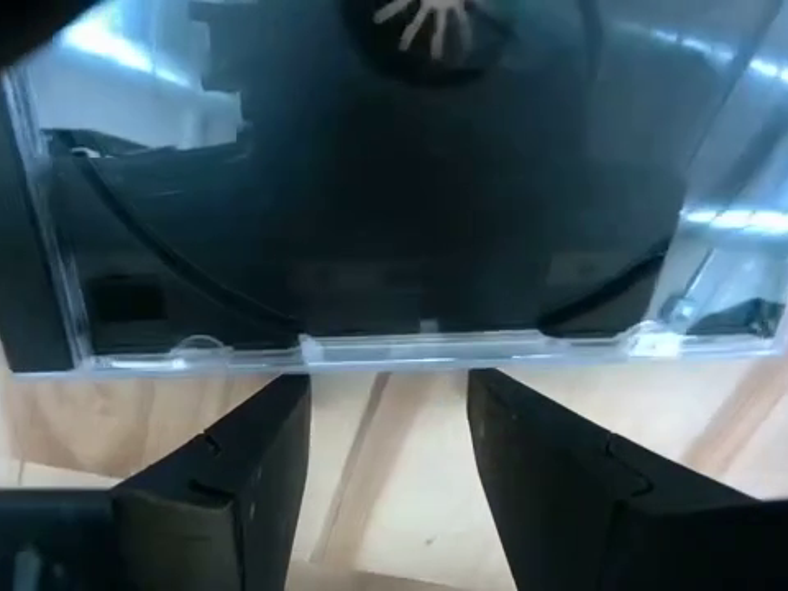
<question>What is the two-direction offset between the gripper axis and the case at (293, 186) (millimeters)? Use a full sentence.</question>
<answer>The sideways and vertical offset from the gripper's axis to the case at (293, 186) is 20 mm to the left and 41 mm up.</answer>
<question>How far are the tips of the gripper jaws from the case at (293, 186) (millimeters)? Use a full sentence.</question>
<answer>Measured from the fingertips, the case at (293, 186) is 46 mm away.</answer>
